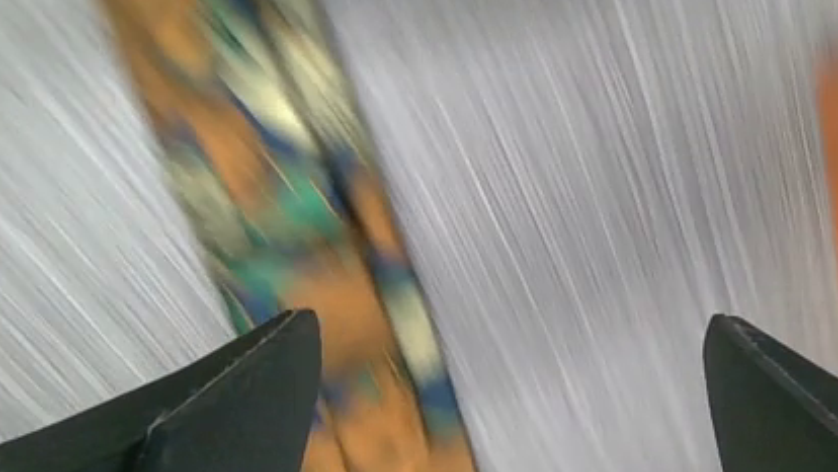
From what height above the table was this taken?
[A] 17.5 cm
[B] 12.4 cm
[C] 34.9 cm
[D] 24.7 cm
D

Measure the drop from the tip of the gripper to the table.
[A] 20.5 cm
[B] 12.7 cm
B

